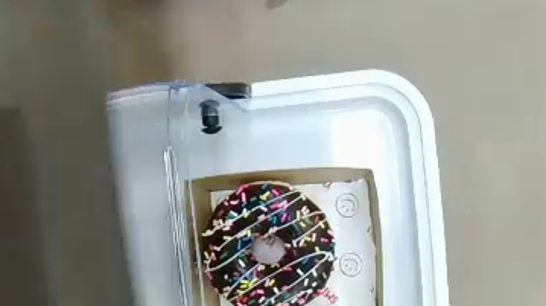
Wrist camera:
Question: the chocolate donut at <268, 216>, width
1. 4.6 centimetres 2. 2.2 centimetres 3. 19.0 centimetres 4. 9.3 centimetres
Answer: 4

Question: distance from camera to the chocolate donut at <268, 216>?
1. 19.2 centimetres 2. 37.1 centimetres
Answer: 2

